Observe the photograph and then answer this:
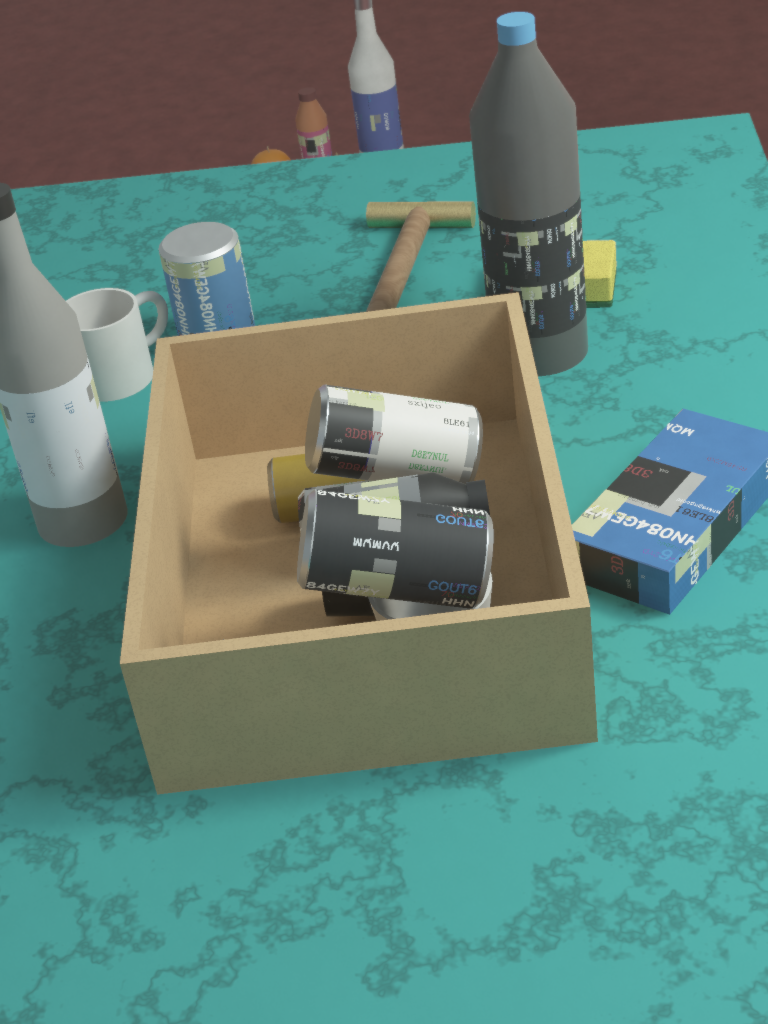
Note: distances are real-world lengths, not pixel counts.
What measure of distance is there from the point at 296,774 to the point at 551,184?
54.9 centimetres

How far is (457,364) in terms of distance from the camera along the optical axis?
140.6 centimetres

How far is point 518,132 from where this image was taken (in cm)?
135.7

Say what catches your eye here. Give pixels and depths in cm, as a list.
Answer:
- hammer [410, 239]: 167.7 cm

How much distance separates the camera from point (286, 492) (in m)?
1.328

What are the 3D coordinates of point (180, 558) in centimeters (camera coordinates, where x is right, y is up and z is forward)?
(-15.7, -3.6, 129.8)

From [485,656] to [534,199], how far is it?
472mm

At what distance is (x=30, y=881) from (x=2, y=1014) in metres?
0.103

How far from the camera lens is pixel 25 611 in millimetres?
1317

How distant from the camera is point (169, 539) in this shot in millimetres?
1257

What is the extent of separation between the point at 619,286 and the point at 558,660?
0.614 metres

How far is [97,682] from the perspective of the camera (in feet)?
4.069

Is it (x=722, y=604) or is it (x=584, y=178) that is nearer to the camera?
(x=722, y=604)

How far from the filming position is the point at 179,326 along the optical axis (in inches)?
62.01

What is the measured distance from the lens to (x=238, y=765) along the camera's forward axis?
1129 millimetres

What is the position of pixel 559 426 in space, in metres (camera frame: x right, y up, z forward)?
(0.149, 0.073, 1.431)

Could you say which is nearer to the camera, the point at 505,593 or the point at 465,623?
the point at 465,623
